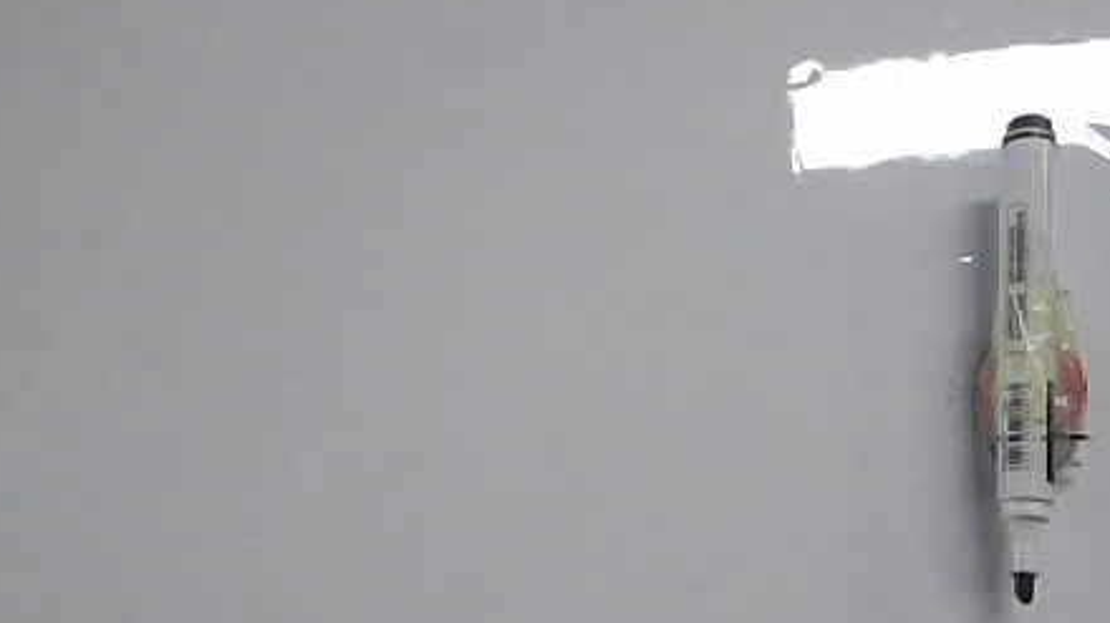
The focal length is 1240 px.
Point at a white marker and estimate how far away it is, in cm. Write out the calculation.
Pixel: (1038, 427)
Edges: (1036, 114), (1036, 581)
Size in the image = 581 - 114 = 467 px
Actual size ~ 13.3 cm
Depth = focal length * actual size / size in the image = 1240 * 13.3 / 467 = 35.3 cm
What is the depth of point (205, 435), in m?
0.34
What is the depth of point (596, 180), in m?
0.36
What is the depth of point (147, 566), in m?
0.33
